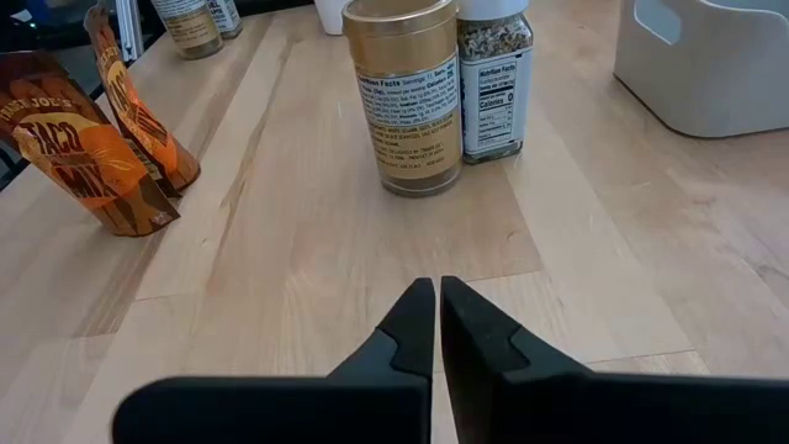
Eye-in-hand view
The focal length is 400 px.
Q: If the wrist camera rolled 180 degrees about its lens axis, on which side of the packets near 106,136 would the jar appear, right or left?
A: left
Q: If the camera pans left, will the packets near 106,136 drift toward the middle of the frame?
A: yes
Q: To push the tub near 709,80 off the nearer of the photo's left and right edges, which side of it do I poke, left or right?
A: left
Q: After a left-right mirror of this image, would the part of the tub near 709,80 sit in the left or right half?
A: left
